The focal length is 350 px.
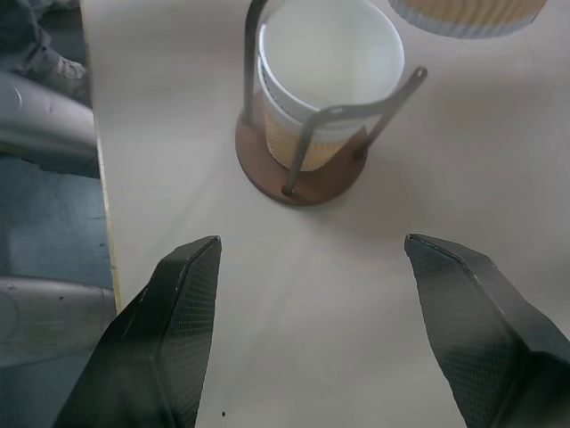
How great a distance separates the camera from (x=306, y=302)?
0.833 ft

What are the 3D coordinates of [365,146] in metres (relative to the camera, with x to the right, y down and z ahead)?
(0.067, -0.053, 0.277)

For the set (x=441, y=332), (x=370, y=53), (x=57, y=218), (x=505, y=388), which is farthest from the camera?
(x=57, y=218)

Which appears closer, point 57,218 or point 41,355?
point 41,355

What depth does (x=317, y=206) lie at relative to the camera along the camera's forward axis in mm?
270

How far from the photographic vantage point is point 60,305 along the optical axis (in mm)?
424

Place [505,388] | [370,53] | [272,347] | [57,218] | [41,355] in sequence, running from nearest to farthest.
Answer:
[505,388] < [370,53] < [272,347] < [41,355] < [57,218]

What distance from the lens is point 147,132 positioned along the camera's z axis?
0.267 m

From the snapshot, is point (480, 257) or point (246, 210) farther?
point (246, 210)

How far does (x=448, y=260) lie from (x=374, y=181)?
20.6 cm

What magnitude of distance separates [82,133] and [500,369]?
16.62 inches

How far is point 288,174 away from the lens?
267 millimetres

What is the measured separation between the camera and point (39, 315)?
0.398 m

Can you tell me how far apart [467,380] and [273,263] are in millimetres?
191

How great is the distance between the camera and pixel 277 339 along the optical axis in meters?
0.246

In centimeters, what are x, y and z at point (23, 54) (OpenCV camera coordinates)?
(-61.1, -37.7, 82.5)

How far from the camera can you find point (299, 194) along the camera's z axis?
10.43 inches

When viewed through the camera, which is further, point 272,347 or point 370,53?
point 272,347

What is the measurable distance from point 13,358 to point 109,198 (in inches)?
10.37

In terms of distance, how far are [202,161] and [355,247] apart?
13.3 cm

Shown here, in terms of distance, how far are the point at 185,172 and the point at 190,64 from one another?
3.63 inches

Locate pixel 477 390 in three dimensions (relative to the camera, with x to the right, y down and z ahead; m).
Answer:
(0.039, 0.035, 0.068)

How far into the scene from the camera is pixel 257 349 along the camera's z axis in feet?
0.796
